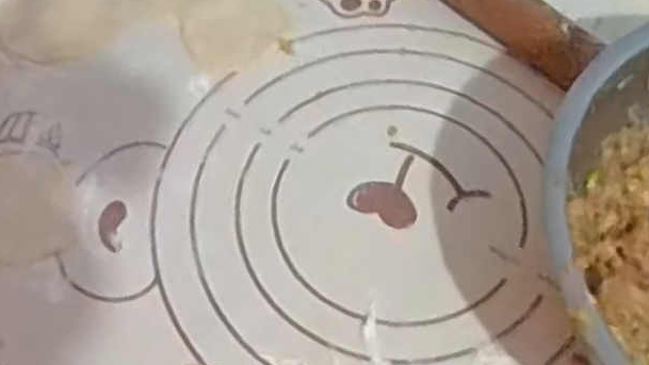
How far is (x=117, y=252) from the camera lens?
0.390 metres

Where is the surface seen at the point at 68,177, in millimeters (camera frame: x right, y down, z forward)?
(-126, -3, 413)

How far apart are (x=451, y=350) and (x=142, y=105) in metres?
0.201

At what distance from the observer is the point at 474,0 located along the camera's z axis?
1.486 ft

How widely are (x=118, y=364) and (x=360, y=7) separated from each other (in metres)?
0.237

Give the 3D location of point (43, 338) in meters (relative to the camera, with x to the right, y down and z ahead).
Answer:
(-0.123, 0.068, 0.368)

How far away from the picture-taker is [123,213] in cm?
40.1

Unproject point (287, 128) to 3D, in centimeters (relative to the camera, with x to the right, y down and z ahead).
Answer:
(-1.9, -2.8, 42.7)

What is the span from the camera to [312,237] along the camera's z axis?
394mm

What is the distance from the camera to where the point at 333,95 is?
0.439 metres

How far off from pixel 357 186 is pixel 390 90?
0.064m

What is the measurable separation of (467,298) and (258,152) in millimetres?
126

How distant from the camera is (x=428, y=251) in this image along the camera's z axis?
391 mm

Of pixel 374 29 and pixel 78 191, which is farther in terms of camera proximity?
pixel 374 29

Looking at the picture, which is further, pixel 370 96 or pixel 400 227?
pixel 370 96

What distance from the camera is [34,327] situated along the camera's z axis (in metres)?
0.372

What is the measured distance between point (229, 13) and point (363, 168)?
0.421ft

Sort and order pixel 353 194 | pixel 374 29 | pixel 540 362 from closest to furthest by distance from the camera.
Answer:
pixel 540 362, pixel 353 194, pixel 374 29

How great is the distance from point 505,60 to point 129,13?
8.35 inches

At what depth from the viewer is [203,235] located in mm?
393

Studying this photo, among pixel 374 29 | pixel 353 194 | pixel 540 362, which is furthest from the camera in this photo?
pixel 374 29

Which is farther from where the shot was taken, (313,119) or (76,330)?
(313,119)

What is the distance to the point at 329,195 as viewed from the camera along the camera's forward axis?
0.407m
